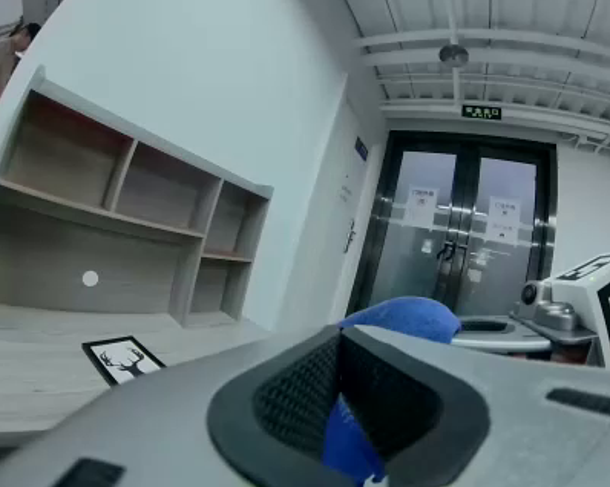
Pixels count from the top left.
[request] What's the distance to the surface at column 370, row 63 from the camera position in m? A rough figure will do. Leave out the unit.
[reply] 1.6
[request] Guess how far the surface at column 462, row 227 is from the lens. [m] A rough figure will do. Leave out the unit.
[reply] 2.1
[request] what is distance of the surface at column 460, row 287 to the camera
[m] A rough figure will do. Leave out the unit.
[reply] 2.1
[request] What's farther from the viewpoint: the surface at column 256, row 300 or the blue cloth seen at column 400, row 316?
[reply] surface at column 256, row 300
